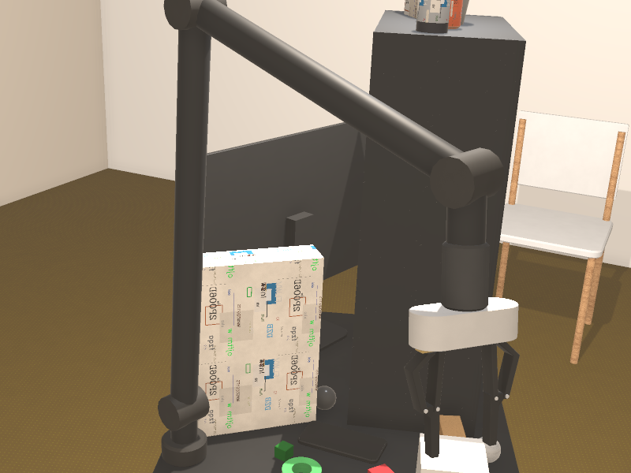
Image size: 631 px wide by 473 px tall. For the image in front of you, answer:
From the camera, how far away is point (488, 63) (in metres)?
1.19

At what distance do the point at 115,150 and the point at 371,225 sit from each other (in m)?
4.16

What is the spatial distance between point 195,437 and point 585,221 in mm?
2334

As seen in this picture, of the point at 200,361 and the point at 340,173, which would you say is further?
the point at 340,173

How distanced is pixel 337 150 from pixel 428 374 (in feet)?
2.78

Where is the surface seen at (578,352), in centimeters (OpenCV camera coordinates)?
(99.1, 43.8, 306.0)

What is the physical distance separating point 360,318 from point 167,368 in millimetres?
1706

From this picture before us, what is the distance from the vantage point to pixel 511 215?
3.25 meters

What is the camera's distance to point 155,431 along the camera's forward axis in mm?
2546

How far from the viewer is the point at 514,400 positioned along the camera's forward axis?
9.233 feet

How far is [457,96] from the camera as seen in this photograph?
120.8 centimetres

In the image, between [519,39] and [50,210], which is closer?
[519,39]

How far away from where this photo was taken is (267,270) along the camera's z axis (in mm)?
1301

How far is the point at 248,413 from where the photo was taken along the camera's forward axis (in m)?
1.38

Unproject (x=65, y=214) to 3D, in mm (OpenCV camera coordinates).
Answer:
(-1353, -117, 4388)

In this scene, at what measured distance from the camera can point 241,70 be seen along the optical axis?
462.4 centimetres

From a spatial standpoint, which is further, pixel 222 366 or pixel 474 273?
pixel 222 366

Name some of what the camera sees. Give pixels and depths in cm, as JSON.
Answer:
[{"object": "ball", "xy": [325, 397], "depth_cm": 144.5}]
